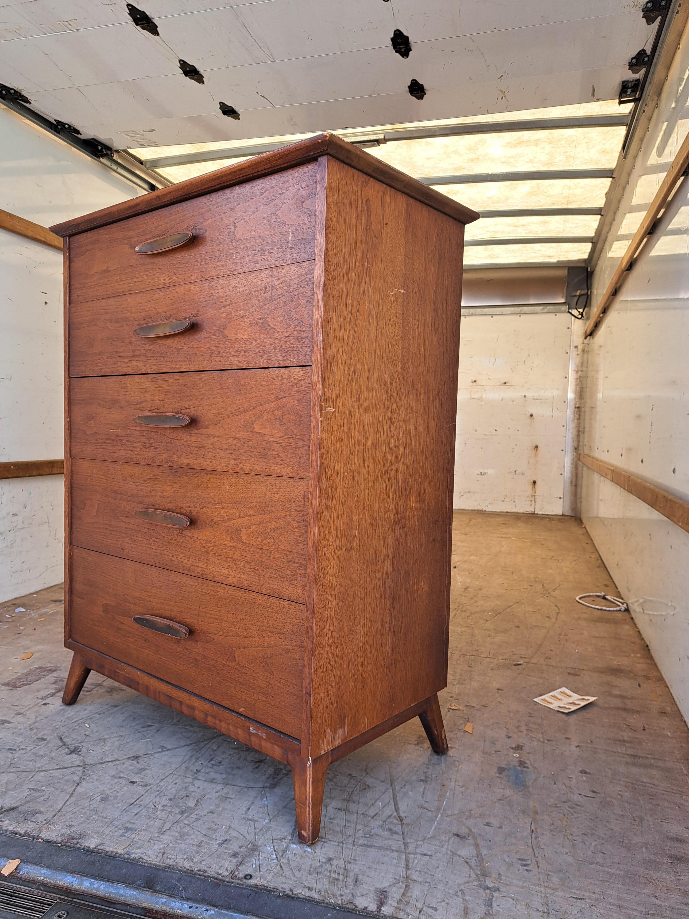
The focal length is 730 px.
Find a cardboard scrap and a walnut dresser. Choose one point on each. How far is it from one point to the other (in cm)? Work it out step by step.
Cardboard scrap: at (564, 700), depth ≈ 163.7 cm
Walnut dresser: at (266, 448), depth ≈ 112.2 cm
Gap across the image ≈ 82.8 cm
Depth gap = 163.7 - 112.2 = 51.5 cm
Total distance = √(gap across the image² + depth gap²) = √(82.8² + 51.5²) = 97.5 cm
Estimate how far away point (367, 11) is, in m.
1.684
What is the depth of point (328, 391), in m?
1.060
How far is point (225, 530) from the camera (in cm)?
118.6
